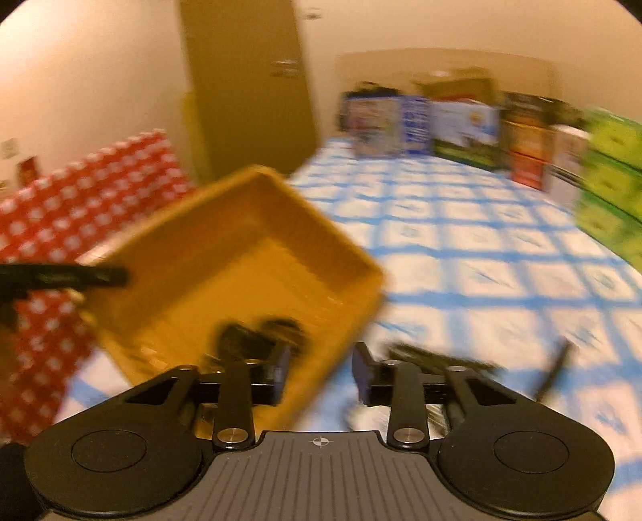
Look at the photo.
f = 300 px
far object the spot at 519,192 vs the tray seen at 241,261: spot at 519,192
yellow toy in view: No
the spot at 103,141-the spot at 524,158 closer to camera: spot at 524,158
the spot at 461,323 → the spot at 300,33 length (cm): 198.9
